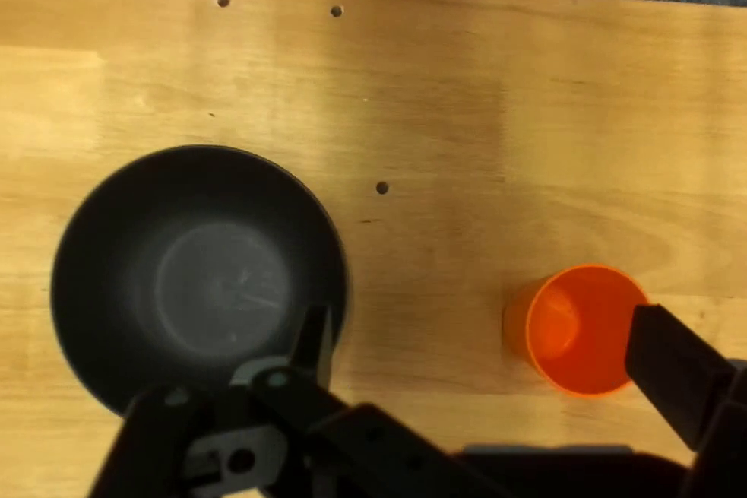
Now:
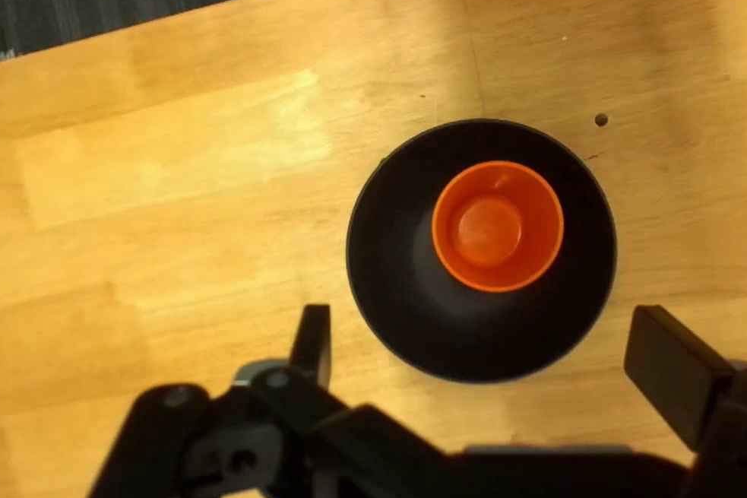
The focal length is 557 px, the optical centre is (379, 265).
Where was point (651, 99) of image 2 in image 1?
[432, 181]
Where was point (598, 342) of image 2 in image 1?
hidden
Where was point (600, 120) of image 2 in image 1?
[381, 188]
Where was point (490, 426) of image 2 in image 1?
hidden
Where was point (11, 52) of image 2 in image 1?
out of view
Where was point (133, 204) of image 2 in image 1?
out of view
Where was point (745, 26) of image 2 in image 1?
[526, 138]
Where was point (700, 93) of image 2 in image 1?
[476, 188]
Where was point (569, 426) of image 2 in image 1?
hidden
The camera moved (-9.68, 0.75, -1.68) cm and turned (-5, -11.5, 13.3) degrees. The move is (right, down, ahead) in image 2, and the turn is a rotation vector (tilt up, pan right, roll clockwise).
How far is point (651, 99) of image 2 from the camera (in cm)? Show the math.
Same point in image 1: (432, 181)
Lens distortion: small
Without the rotation = (432, 181) rotated by (5, 11.5, -13.3) degrees = (521, 103)
Shift in x = 521 - 651 = -130 px
Pixels from centre = 521 - 379 = 142 px
Depth = (focal length * move right - pixels from centre * move ahead) / shift = (557 * (-9.68) - 142 * (-1.68)) / (-130) = (-5391.76 - (-238.56)) / (-130) = -5153.2 / (-130) = 39.6 cm
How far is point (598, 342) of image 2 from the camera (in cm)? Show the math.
Same point in image 1: hidden, so can't triangulate
Depth ~ 41.5 cm
